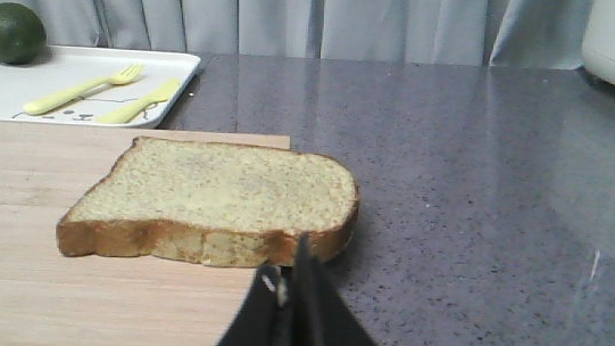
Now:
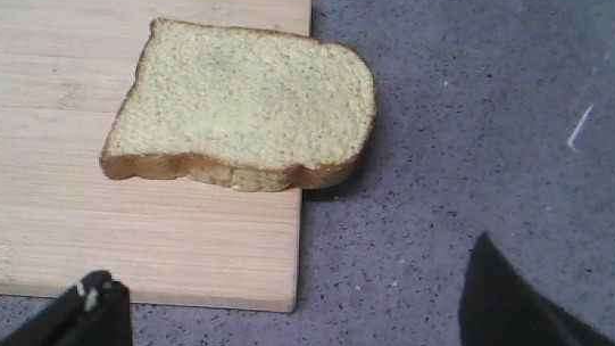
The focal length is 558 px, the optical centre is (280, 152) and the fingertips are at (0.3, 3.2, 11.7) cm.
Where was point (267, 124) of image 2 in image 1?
[244, 202]
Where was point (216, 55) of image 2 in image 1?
[195, 158]
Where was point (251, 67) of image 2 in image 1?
[230, 166]
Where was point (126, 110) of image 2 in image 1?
[96, 191]
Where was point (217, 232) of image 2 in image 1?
[181, 301]
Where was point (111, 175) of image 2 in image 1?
[67, 250]
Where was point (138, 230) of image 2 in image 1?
[87, 298]
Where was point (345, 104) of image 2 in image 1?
[326, 192]
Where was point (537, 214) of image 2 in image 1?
[547, 307]
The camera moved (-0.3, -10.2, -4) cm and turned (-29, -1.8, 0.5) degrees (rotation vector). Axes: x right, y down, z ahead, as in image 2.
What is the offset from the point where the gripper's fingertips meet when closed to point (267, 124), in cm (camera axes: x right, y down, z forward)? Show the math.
Match in image 1: (244, 202)
Lens distortion: small
Without the rotation = (244, 202) rotated by (29, 1.8, -0.5) degrees = (259, -95)
Disparity in y = -95 - 124 = -219 px
Pixels from centre = -95 - 152 = -247 px
Depth = (focal length * move down - pixels from centre * move ahead) / disparity = (558 * (-10.2) - (-247) * (-4)) / (-219) = (-5691.6 - 988) / (-219) = -6679.6 / (-219) = 30.5 cm
Right of the camera = (x - centre x) * depth / focal length = (267 - 280) * 30.5 / 558 = -0.7 cm
Down from the camera = (y - centre y) * depth / focal length = (124 - 152) * 30.5 / 558 = -1.5 cm
From the fingertips = (right, down, depth) - fingertips = (-0.7, -1.5, 30.5) - (0.3, 3.2, 11.7) = (-1.0, -4.7, 18.8) cm
Would the fingertips close on that exact spot? no
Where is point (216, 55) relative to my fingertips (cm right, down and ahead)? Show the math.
Match in image 1: (195, 158)
Lens distortion: small
Without the rotation = (195, 158) rotated by (29, 1.8, -0.5) degrees = (202, -148)
Disparity in y = -148 - 55 = -203 px
Pixels from centre = -148 - 152 = -300 px
Depth = (focal length * move down - pixels from centre * move ahead) / disparity = (558 * (-10.2) - (-300) * (-4)) / (-203) = (-5691.6 - 1200) / (-203) = -6891.6 / (-203) = 33.9 cm
Right of the camera = (x - centre x) * depth / focal length = (216 - 280) * 33.9 / 558 = -3.9 cm
Down from the camera = (y - centre y) * depth / focal length = (55 - 152) * 33.9 / 558 = -5.9 cm
From the fingertips = (right, down, depth) - fingertips = (-3.9, -5.9, 33.9) - (0.3, 3.2, 11.7) = (-4.2, -9.1, 22.2) cm
Would the fingertips close on that exact spot? no
